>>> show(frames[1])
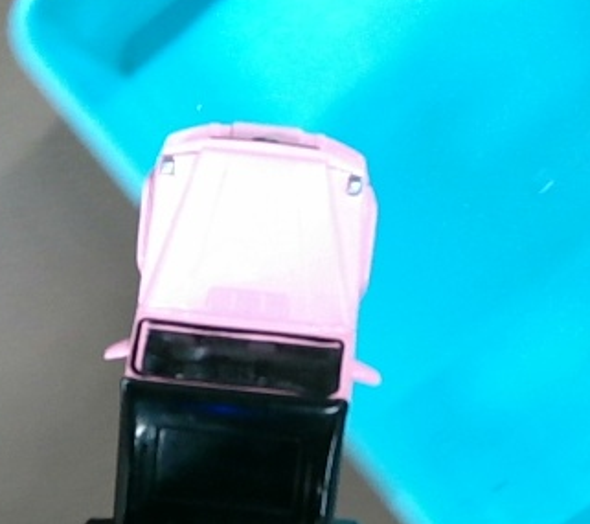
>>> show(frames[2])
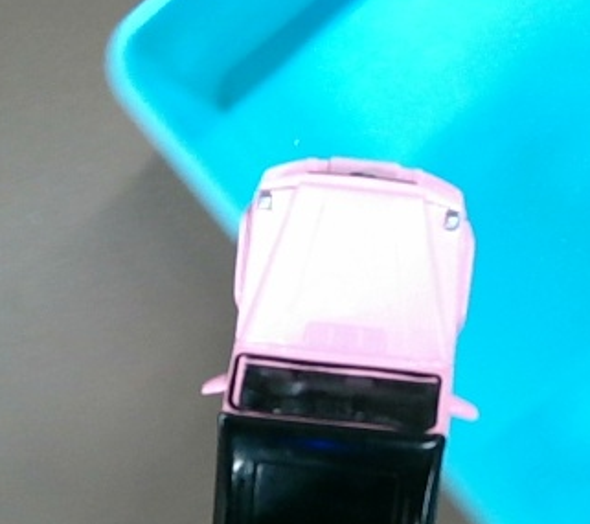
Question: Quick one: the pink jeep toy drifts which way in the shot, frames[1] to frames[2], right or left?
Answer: Right.

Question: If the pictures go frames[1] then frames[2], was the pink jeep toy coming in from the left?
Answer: Yes.

